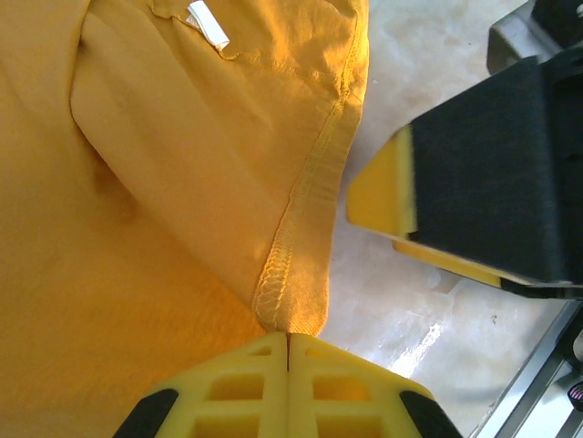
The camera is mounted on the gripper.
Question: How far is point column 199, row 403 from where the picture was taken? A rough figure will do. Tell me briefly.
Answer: Looks like 0.06 metres.

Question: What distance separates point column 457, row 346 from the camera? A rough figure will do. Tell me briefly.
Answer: 0.23 metres from the camera.

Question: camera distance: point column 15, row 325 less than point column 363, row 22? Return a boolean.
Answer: True

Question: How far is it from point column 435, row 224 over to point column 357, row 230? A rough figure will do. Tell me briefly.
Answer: ~0.15 metres

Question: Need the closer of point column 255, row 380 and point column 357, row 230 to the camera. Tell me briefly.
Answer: Point column 255, row 380, it seems.

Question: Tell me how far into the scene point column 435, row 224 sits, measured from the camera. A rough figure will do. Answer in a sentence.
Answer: I'd say 0.10 metres.

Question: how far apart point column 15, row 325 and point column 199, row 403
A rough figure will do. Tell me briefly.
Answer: Looks like 0.20 metres.

